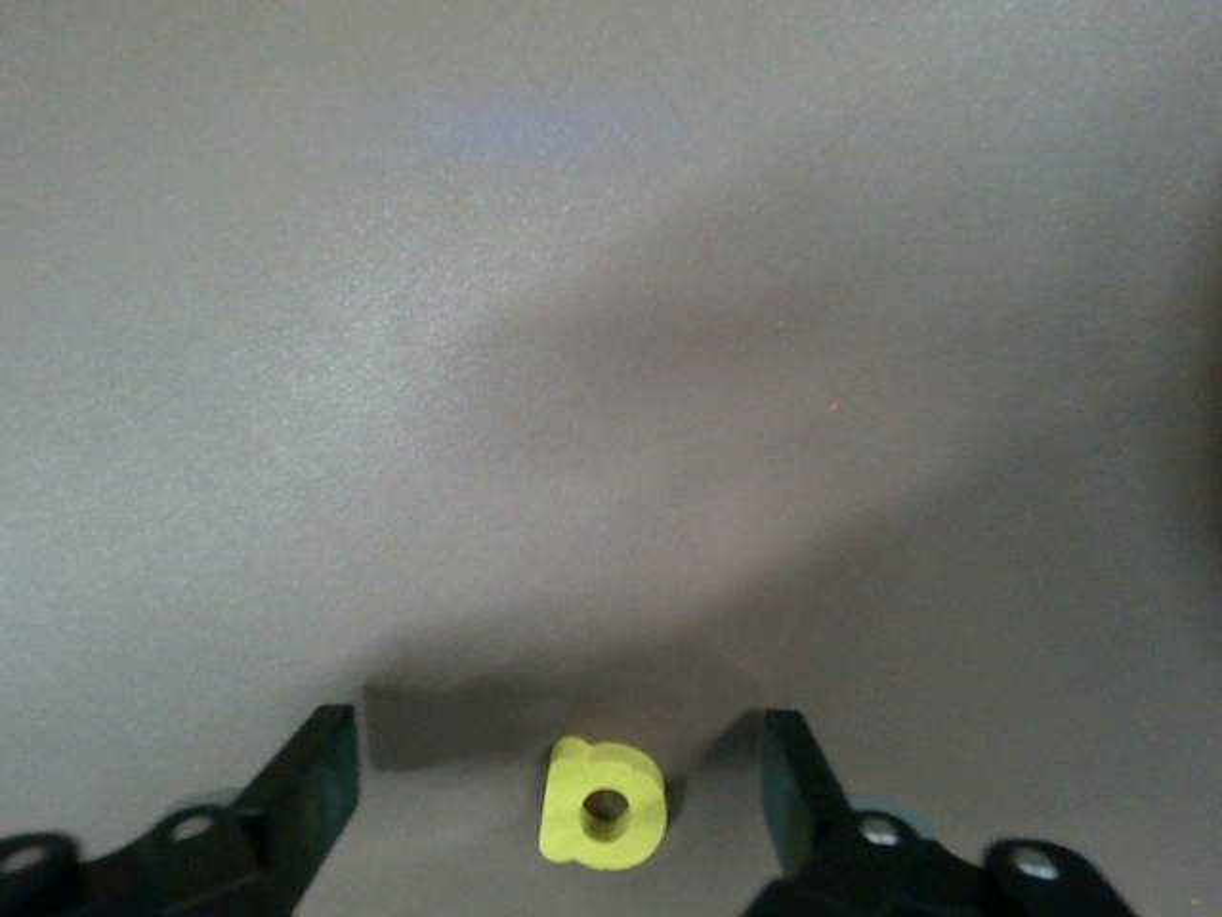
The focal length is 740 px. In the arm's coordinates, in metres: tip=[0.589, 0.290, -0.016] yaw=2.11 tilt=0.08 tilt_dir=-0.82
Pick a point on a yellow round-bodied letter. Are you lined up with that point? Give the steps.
Yellow round-bodied letter: at (604, 805)
Spot straight below the gripper: (567, 730)
Offset right in the picture ≈ 0.009 m
Offset up in the picture ≈ -0.012 m
Picture right, in the arm's axes = (cos(yaw), sin(yaw)) = (cos(2.11), sin(2.11)) = (-0.513, 0.858)
Picture up, in the arm's axes = (-sin(yaw), cos(yaw)) = (-0.858, -0.513)
Move = offset right × picture right + offset up × picture up = 0.009 × (-0.513, 0.858) + (-0.012) × (-0.858, -0.513) = (0.006, 0.014) m
New position = tip + move = (0.589, 0.290) + (0.006, 0.014) = (0.595, 0.304) m
Distance to move = √(0.006² + 0.014²) = 0.015 m
Lined up (within 0.02 m)? 0.015 < 0.02, so yes
